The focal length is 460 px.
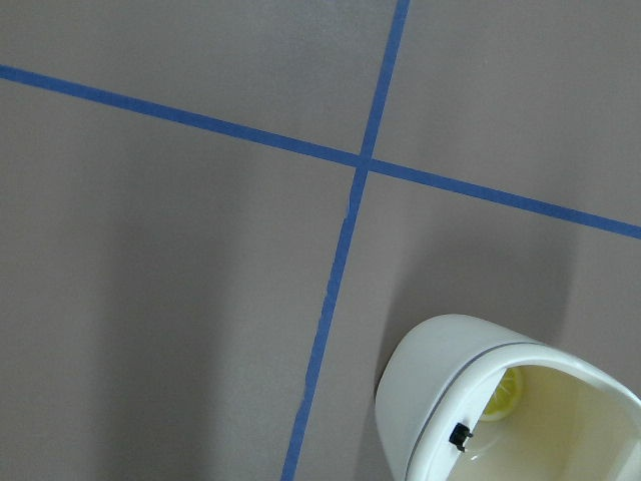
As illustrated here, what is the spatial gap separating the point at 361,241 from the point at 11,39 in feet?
1.00

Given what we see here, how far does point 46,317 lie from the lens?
35.4 cm

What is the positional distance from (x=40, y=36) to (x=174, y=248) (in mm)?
187

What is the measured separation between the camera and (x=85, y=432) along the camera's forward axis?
0.36 metres

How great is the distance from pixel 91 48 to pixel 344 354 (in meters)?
0.31

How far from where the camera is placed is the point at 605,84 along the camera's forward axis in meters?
0.38

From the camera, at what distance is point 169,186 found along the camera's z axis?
0.36m

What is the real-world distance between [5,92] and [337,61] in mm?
252

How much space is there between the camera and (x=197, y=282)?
36.2cm

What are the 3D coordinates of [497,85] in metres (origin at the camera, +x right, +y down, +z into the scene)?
(0.142, -0.124, 0.375)

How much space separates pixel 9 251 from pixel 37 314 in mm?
52

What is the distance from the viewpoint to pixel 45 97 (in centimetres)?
34.9

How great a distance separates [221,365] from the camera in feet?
1.20

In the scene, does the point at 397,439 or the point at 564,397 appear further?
the point at 564,397

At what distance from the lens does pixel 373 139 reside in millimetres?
369

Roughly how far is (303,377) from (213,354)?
0.242ft

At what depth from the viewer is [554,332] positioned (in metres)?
0.39

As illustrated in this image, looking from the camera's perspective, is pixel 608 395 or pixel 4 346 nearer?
pixel 608 395

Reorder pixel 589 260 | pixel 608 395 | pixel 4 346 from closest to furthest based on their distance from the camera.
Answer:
pixel 608 395, pixel 4 346, pixel 589 260

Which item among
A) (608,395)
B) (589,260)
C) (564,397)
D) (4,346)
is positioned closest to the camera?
(608,395)

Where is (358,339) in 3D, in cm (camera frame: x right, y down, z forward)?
(2.9, 8.1, 37.4)

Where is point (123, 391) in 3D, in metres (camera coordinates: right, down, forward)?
(-0.154, 0.119, 0.361)

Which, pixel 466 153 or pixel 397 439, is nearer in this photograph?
pixel 397 439
